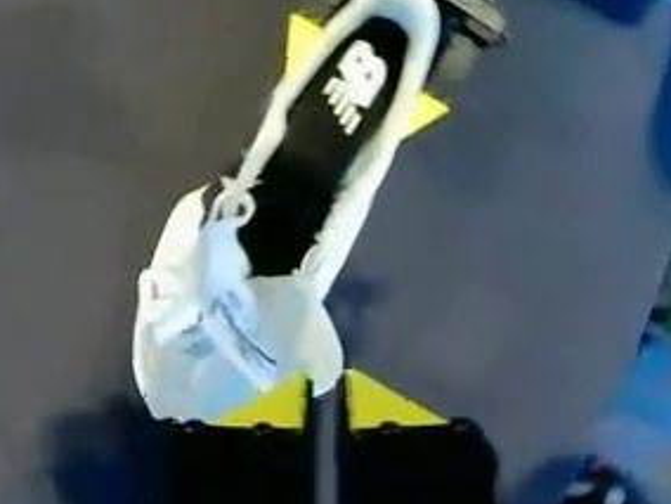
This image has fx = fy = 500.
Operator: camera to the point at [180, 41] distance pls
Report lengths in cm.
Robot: 32.5 centimetres.
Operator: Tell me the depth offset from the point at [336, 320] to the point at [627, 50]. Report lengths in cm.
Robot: 5.5 centimetres.
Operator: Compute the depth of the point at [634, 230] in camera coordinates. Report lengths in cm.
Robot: 39.7 centimetres.
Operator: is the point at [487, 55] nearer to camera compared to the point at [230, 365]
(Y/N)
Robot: N.
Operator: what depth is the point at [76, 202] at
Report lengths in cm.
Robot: 31.2 centimetres.
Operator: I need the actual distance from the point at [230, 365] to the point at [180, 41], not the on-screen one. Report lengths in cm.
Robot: 22.7 centimetres.
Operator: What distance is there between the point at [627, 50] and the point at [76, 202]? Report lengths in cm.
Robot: 50.2 centimetres.
